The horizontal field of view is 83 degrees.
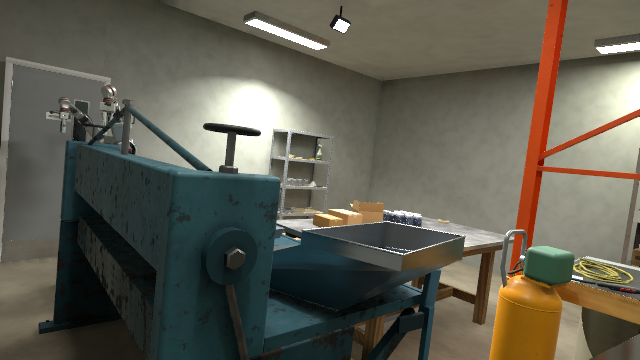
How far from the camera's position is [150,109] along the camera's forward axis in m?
4.523

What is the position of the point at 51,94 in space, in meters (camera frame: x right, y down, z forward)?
(-2.809, -0.895, 3.786)

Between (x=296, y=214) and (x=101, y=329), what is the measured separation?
130.06 inches

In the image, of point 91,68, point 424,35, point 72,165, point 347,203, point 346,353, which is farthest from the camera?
point 347,203

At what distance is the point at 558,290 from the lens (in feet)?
7.103

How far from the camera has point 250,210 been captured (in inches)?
40.34

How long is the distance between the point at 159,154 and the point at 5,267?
6.288 feet

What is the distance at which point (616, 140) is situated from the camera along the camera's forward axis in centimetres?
442.3

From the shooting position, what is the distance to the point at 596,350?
8.667 ft

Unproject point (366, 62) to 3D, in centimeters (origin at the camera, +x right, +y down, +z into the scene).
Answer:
(78.1, -197.3, 607.6)

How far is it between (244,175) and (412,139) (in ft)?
19.668

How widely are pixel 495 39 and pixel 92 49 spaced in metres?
4.723

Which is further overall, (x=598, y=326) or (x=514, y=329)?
(x=598, y=326)

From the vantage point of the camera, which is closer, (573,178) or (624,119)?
(624,119)

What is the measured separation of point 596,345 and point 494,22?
10.535 feet

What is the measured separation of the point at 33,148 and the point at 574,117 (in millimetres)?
6413

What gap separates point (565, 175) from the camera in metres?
4.807

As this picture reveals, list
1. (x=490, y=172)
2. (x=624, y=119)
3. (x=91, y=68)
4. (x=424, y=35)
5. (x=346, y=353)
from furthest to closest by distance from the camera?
(x=490, y=172), (x=424, y=35), (x=91, y=68), (x=624, y=119), (x=346, y=353)

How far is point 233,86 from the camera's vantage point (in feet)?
17.079

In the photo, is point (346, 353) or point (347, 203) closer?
point (346, 353)

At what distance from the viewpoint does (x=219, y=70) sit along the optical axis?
5042 millimetres

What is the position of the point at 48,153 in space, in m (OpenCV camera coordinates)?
(-2.872, -0.280, 3.827)

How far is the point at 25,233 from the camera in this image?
3781 mm
